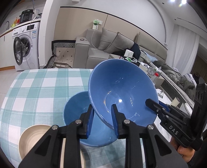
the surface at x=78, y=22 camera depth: 1.17 m
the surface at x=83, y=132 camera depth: 0.07 m
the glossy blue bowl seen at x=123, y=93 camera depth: 0.22 m
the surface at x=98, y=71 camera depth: 0.16 m
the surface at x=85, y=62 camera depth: 1.07 m
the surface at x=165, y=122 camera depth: 0.09 m
